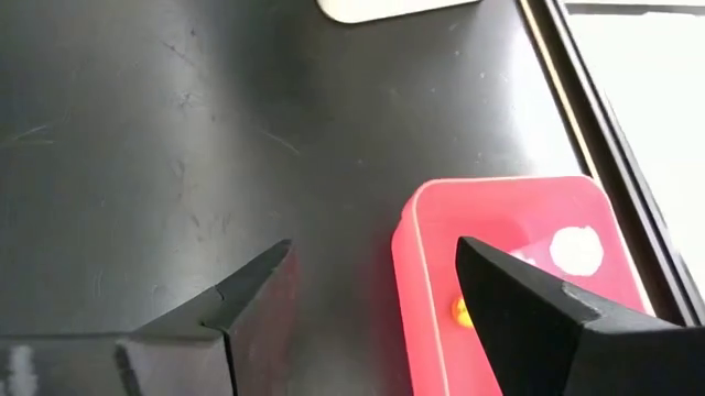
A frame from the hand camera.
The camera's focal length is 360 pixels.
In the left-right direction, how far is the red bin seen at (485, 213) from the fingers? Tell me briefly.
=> Best guess: 8.3 centimeters right.
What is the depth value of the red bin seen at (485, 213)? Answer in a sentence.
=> It's 24.9 centimeters away.
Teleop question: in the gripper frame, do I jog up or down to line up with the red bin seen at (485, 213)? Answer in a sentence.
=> You'd move down.
